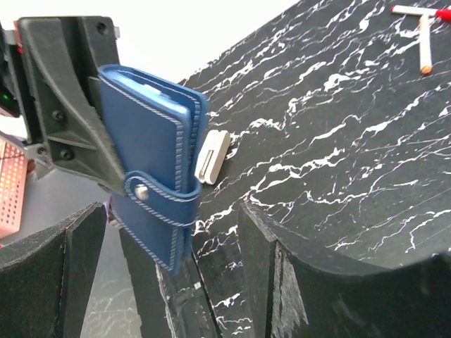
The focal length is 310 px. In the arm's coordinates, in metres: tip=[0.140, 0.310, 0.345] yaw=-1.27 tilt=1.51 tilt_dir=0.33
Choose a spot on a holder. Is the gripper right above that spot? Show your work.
Holder: at (151, 165)
Going straight down, the gripper lands at: (172, 210)
Gap right in the picture ≈ -0.006 m
Gap up in the picture ≈ 0.022 m
Picture right, in the arm's axes = (cos(yaw), sin(yaw)) = (cos(-1.27), sin(-1.27)) = (0.296, -0.955)
Picture up, in the arm's axes = (-sin(yaw), cos(yaw)) = (0.955, 0.296)
Move = gap right * picture right + gap up * picture up = -0.006 * (0.296, -0.955) + 0.022 * (0.955, 0.296) = (0.019, 0.012) m
New position = tip + move = (0.140, 0.310) + (0.019, 0.012) = (0.159, 0.322) m
Length of the move = sqrt(0.019^2 + 0.012^2) = 0.022 m
Lined up (within 0.02 m)? 0.022 >= 0.02, so no
